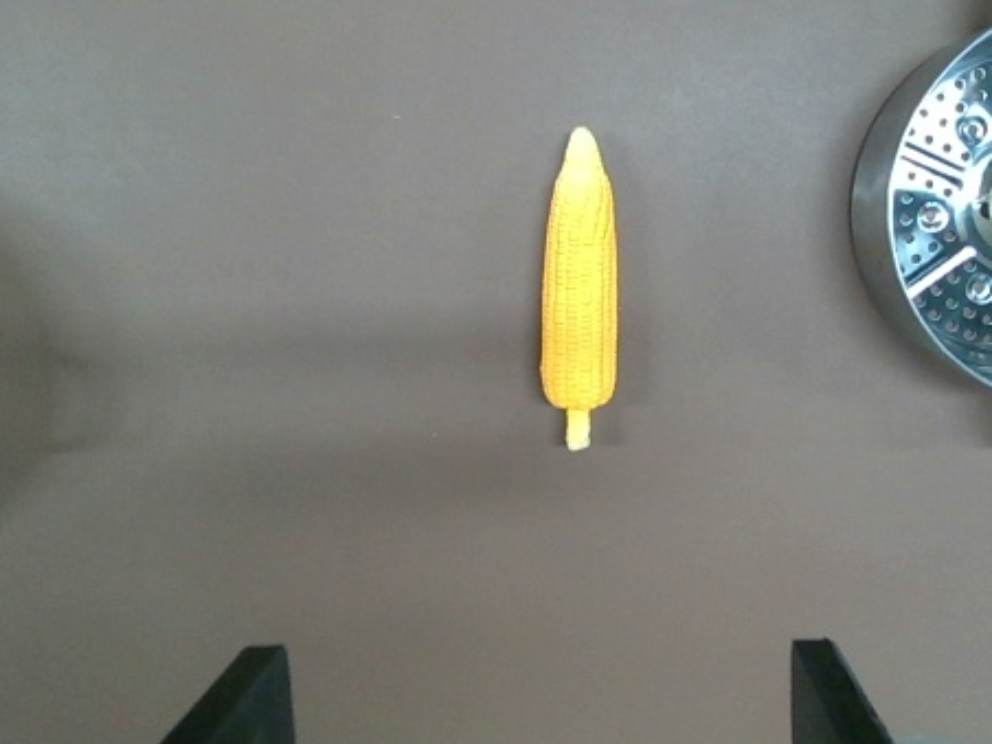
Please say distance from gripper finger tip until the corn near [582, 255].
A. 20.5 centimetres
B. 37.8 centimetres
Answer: B
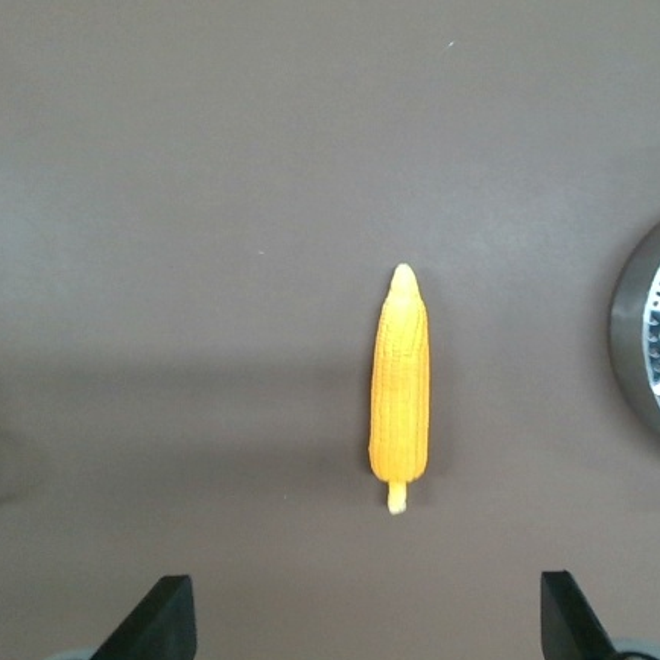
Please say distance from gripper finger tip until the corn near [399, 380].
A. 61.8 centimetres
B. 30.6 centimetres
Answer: B
